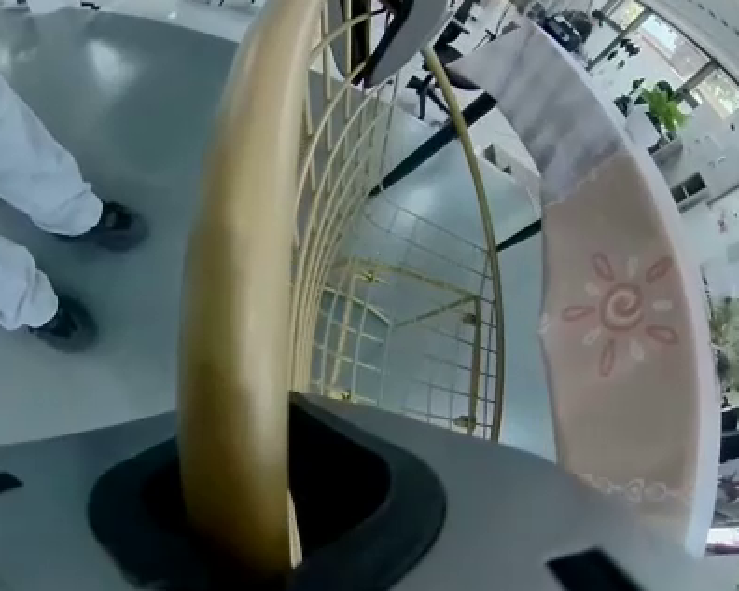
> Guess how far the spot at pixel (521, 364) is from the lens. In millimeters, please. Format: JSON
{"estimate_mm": 1403}
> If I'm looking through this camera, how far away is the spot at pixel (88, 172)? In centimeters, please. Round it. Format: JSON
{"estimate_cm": 60}
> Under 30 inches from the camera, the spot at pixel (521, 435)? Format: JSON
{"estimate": false}
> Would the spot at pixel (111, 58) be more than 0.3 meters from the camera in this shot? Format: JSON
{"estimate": true}
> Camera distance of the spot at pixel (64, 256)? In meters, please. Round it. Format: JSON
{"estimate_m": 0.52}
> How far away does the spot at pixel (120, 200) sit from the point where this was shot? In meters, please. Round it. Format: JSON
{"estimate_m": 0.65}
